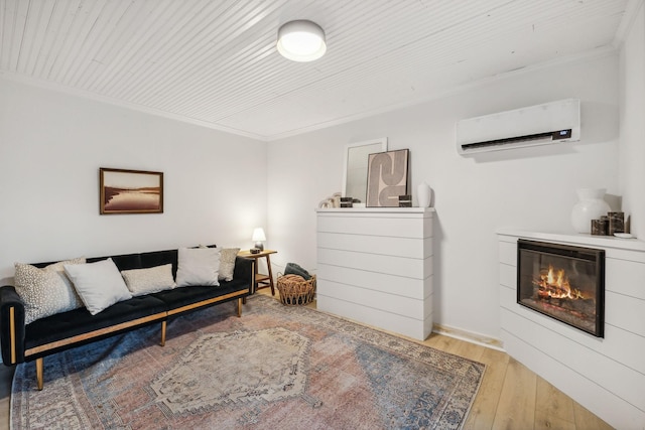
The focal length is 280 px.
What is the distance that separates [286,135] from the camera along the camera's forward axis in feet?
14.9

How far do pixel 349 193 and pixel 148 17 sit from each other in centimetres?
263

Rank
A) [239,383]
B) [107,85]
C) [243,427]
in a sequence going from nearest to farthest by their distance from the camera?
1. [243,427]
2. [239,383]
3. [107,85]

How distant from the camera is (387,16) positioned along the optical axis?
5.83 feet

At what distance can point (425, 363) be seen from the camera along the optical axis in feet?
7.84

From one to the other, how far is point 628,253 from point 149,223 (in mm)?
4369

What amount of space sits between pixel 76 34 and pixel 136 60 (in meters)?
0.40

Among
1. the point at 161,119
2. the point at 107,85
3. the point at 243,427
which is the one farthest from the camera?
the point at 161,119

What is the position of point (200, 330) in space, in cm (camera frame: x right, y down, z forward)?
(-133, 126, 304)

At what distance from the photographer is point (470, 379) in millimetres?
2158

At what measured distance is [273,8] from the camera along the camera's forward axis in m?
1.70

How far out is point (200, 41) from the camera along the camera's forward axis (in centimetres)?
204

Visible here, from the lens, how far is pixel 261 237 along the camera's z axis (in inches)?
173

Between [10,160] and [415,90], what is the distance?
3908 mm

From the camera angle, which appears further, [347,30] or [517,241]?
[517,241]

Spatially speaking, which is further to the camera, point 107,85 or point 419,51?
point 107,85

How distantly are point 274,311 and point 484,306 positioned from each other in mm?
2377

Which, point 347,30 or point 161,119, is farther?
point 161,119

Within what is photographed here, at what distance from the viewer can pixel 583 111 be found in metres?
2.25

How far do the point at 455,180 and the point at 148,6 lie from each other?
286cm

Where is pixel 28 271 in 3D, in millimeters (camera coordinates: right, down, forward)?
(-2422, 465, 2309)

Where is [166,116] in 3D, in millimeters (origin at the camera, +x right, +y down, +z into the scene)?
(-1994, -1265, 3586)

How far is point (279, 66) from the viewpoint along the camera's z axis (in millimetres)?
2436
